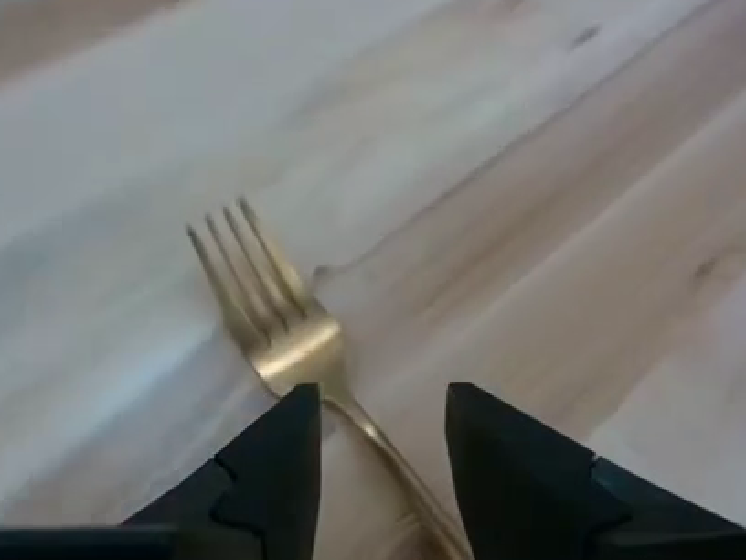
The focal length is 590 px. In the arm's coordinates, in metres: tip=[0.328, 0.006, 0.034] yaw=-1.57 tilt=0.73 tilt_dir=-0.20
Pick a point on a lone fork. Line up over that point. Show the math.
Lone fork: at (291, 346)
Going straight down, the gripper lands at: (343, 443)
Offset right in the picture ≈ -0.014 m
Offset up in the picture ≈ 0.024 m
Picture right, in the arm's axes = (cos(yaw), sin(yaw)) = (cos(-1.57), sin(-1.57)) = (0.001, -1.000)
Picture up, in the arm's axes = (-sin(yaw), cos(yaw)) = (1.000, 0.001)
Move = offset right × picture right + offset up × picture up = -0.014 × (0.001, -1.000) + 0.024 × (1.000, 0.001) = (0.024, 0.014) m
New position = tip + move = (0.328, 0.006) + (0.024, 0.014) = (0.352, 0.020) m
Length of the move = √(0.024² + 0.014²) = 0.028 m
Lined up already (within 0.02 m)? 0.028 ≥ 0.02, so no
